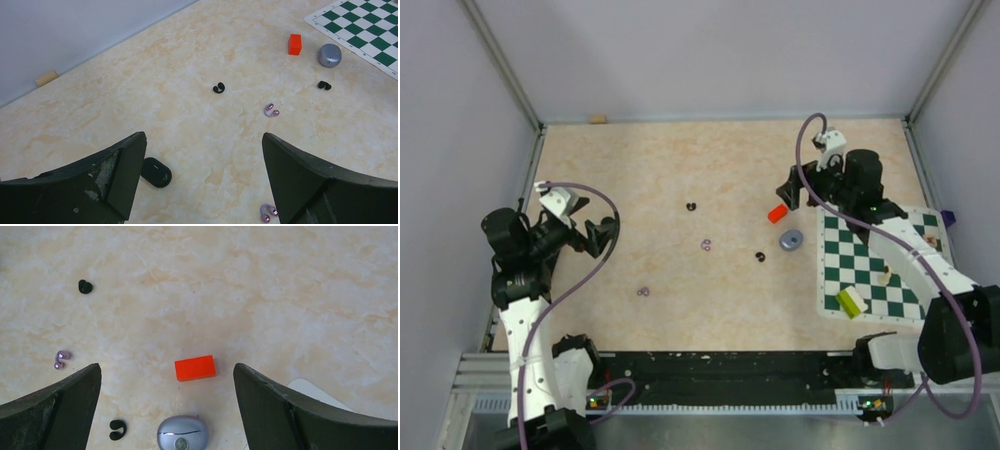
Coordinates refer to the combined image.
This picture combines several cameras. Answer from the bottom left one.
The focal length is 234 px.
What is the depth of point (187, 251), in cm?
38.0
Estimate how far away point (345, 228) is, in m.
0.342
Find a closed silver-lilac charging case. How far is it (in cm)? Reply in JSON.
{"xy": [182, 436], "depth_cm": 27.5}
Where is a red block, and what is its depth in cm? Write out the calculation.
Pixel: (195, 367)
Edges: (175, 371), (214, 365)
Size in pixels = sqrt((214 - 175)^2 + (371 - 365)^2) = 39 px
Real size ≈ 5.0 cm
Distance = focal length * real size / size in pixels = 234 * 5.0 / 39 = 30.0 cm
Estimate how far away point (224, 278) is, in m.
0.354
